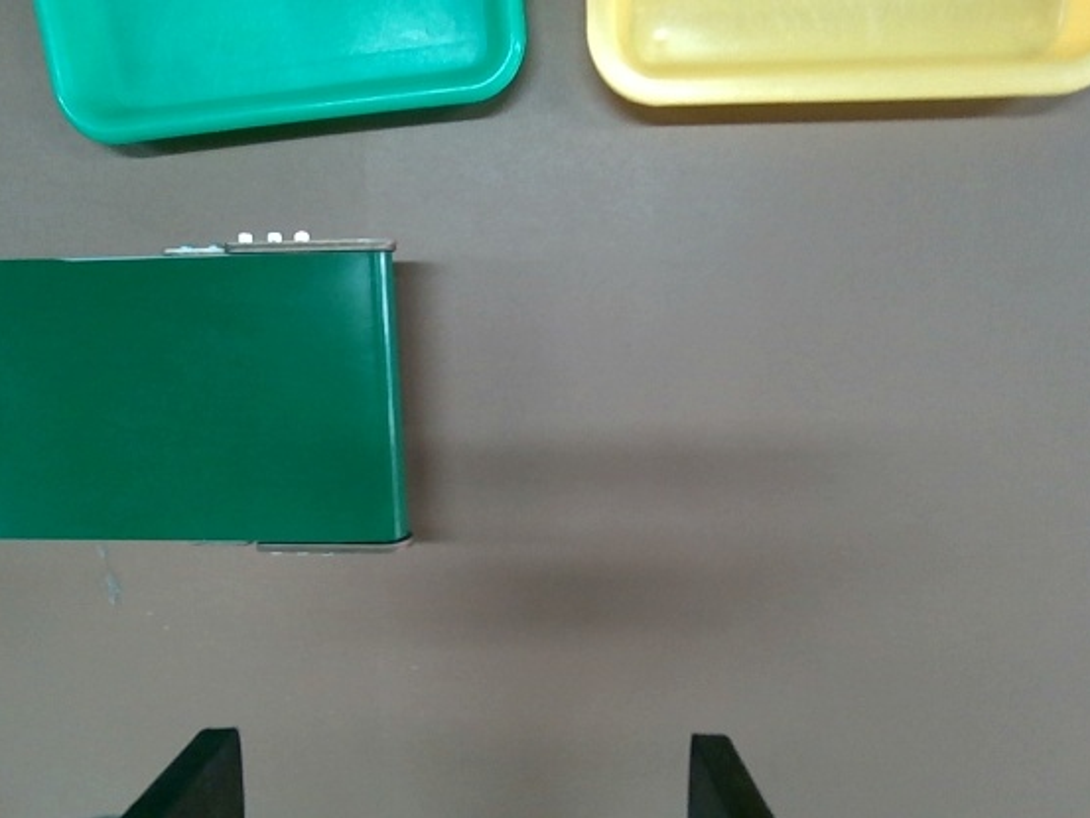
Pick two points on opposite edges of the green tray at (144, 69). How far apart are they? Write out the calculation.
Physical span ≈ 24.7 cm
Edge pixels: (50, 71), (515, 71)
Apparent span = 515 − 50 = 465 px
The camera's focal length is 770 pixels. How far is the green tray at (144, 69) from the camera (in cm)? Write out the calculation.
Distance = focal length × physical span ÷ apparent span = 770 × 24.7 ÷ 465 = 40.9 cm
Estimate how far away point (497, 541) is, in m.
0.476
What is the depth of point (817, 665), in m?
0.482
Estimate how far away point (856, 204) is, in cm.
41.2
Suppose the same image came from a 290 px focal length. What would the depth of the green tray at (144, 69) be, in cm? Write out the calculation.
Distance = focal length × physical span ÷ apparent span = 290 × 24.7 ÷ 465 = 15.4 cm
